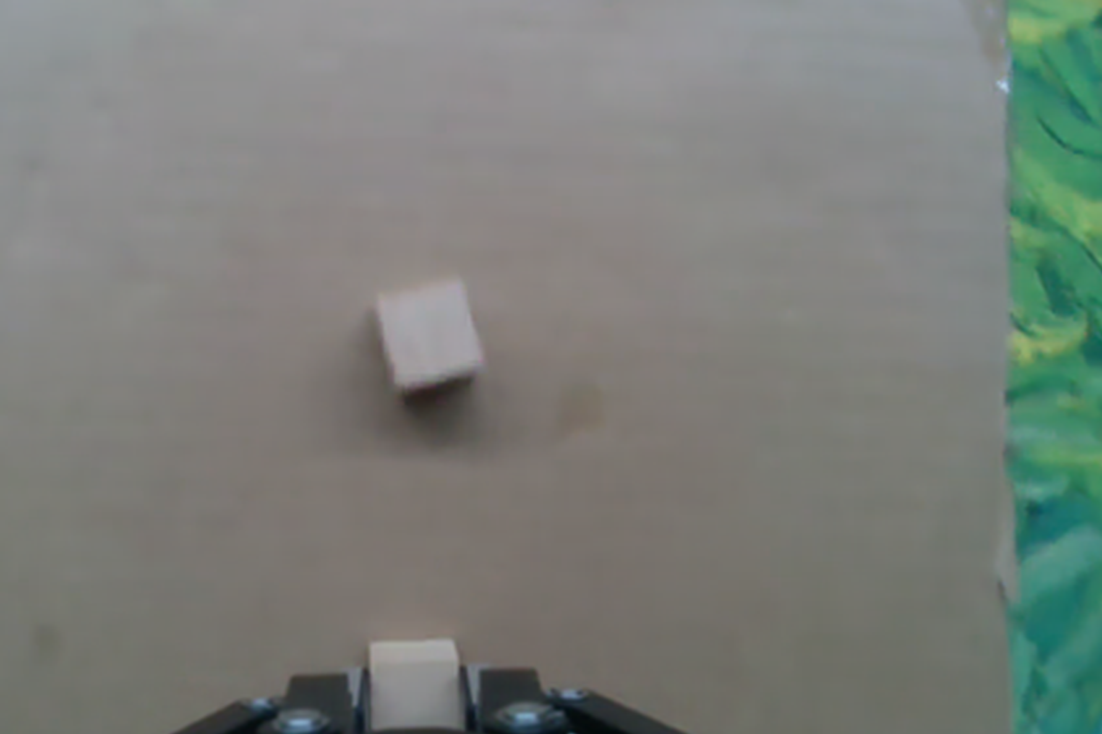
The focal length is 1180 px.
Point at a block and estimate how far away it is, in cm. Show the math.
Location: (429, 335)
Edge pixels: (417, 289), (441, 385)
Size in pixels = √((441 − 417)² + (385 − 289)²) = 99 px
Real size ≈ 2.1 cm
Distance = focal length × real size / size in pixels = 1180 × 2.1 / 99 = 25.0 cm
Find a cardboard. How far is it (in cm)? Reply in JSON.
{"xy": [150, 134], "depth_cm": 27.1}
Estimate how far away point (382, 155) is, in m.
0.274
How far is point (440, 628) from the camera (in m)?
0.271
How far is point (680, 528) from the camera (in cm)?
27.5
